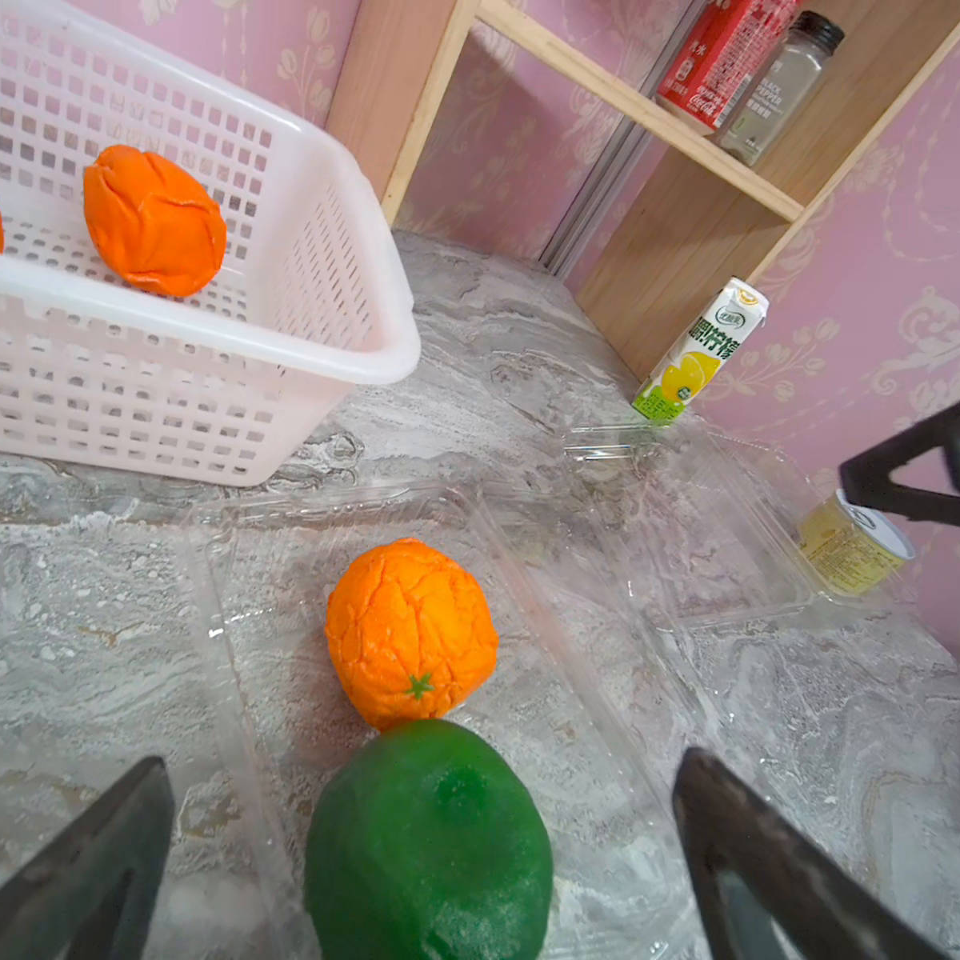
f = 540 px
in the cam frame, jaws up or down toward the white basket at (24,354)
Tell me briefly.
In the gripper's camera frame, the direction toward the white basket at (24,354) is up.
in the cam frame, jaws up or down toward the green fruit at (429,865)
Tell me briefly.
In the gripper's camera frame, the direction toward the green fruit at (429,865) is down.
How far left/right must the TCP travel to sit in line with the container at (285,545)? Tell me briefly.
The off-center distance of the container at (285,545) from the gripper centerline is 6.7 centimetres left.
How close are the fingertips to the bright orange at (408,614), distance-wise? Tell me briefly.
Distance from the claw tips to the bright orange at (408,614) is estimated at 9.5 centimetres.
Left or right of the gripper: the white basket at (24,354)? Tell me briefly.
The lateral correction needed for the white basket at (24,354) is to the left.
